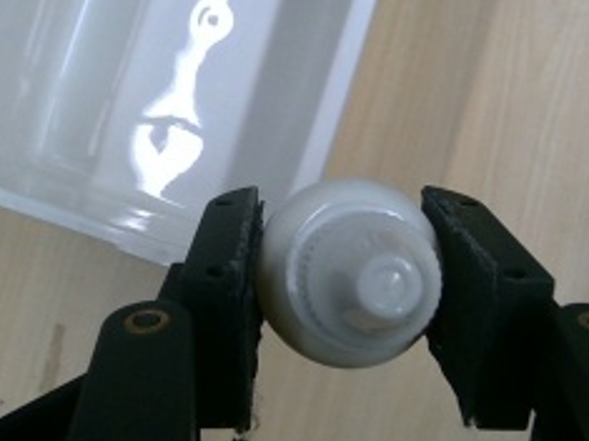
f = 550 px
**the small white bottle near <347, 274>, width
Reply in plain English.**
Around 2.8 cm, I'd say.

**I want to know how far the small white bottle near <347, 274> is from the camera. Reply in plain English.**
Roughly 8.0 cm.

